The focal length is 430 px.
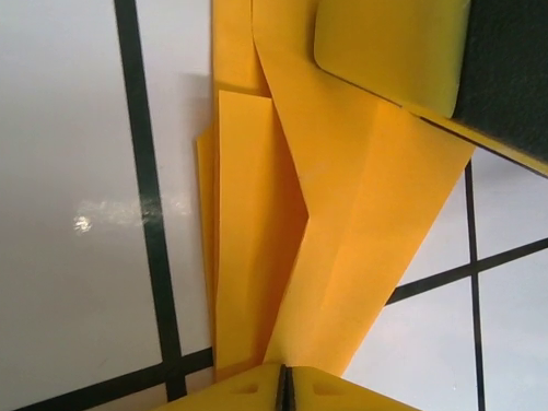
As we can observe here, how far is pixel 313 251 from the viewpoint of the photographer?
98 mm

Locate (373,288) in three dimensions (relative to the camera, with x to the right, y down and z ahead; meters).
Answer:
(0.026, 0.021, 0.110)

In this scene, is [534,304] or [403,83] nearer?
[403,83]

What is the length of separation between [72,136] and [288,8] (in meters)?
0.053

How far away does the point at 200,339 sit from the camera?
8.4 cm

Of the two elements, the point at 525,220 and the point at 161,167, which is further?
the point at 525,220

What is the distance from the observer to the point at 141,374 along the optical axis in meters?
0.078

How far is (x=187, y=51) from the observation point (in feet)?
0.275

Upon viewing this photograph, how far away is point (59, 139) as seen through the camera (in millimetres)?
71

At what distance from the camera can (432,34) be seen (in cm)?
6.9

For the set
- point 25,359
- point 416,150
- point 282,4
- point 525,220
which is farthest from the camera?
point 525,220

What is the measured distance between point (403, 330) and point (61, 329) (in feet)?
0.281

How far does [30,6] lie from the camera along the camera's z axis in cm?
7.0

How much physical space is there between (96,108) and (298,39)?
47 mm

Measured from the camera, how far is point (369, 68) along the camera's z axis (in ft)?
0.269

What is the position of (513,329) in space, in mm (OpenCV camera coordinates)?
(85, 44, 149)

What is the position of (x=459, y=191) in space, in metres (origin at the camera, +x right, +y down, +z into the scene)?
(0.057, -0.004, 0.132)

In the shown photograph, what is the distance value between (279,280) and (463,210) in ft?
0.232

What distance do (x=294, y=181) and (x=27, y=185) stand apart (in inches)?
2.02

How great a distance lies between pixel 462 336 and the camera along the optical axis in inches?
5.21

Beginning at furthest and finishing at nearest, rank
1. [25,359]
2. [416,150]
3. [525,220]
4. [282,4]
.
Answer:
[525,220], [416,150], [282,4], [25,359]
